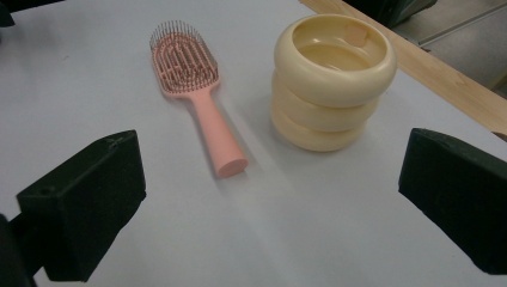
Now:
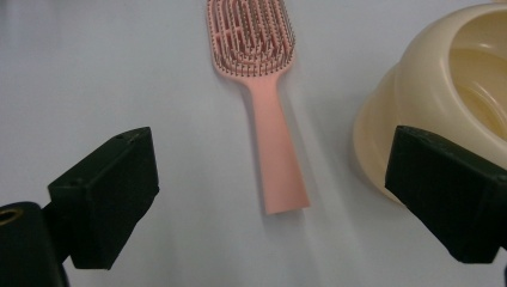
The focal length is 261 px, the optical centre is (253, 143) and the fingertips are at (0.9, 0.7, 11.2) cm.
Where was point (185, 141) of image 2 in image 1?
[148, 145]
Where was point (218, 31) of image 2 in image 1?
[162, 71]
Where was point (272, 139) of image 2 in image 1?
[211, 123]
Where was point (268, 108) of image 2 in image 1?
[206, 108]
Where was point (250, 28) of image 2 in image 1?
[185, 64]
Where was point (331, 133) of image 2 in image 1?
[257, 119]
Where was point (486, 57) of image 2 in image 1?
[324, 48]
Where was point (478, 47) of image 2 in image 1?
[316, 41]
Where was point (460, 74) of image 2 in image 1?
[317, 60]
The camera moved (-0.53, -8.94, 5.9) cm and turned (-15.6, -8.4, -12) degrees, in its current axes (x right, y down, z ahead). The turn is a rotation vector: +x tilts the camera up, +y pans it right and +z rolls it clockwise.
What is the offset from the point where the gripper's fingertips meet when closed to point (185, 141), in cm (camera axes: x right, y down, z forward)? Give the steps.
In image 1: (148, 145)
Lens distortion: small
Without the rotation = (148, 145) rotated by (15.6, 8.4, 12) degrees = (196, 56)
Disparity in y = 56 − 141 = -85 px
Pixels from centre = 56 − 143 = -87 px
Depth = (focal length × move down − pixels from centre × move ahead) ÷ disparity = (261 × (-8.94) − (-87) × 5.9) ÷ (-85) = (-2333.34 − (-513.3)) ÷ (-85) = -1820.04 ÷ (-85) = 21.4 cm
Right of the camera = (x − centre x) × depth ÷ focal length = (185 − 253) × 21.4 ÷ 261 = -5.6 cm
Down from the camera = (y − centre y) × depth ÷ focal length = (141 − 143) × 21.4 ÷ 261 = -0.2 cm
Offset = (right, down, depth) − fingertips = (-5.6, -0.2, 21.4) − (0.9, 0.7, 11.2) = (-6.5, -0.9, 10.2) cm
Between the fingers? no
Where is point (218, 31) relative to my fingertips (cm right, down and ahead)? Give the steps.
In image 1: (162, 71)
Lens distortion: small
Without the rotation = (162, 71) rotated by (15.6, 8.4, 12) degrees = (220, -25)
Disparity in y = -25 − 31 = -56 px
Pixels from centre = -25 − 143 = -168 px
Depth = (focal length × move down − pixels from centre × move ahead) ÷ disparity = (261 × (-8.94) − (-168) × 5.9) ÷ (-56) = (-2333.34 − (-991.2)) ÷ (-56) = -1342.14 ÷ (-56) = 24.0 cm
Right of the camera = (x − centre x) × depth ÷ focal length = (218 − 253) × 24.0 ÷ 261 = -3.2 cm
Down from the camera = (y − centre y) × depth ÷ focal length = (31 − 143) × 24.0 ÷ 261 = -10.3 cm
Offset = (right, down, depth) − fingertips = (-3.2, -10.3, 24.0) − (0.9, 0.7, 11.2) = (-4.1, -11.0, 12.8) cm
Between the fingers? no
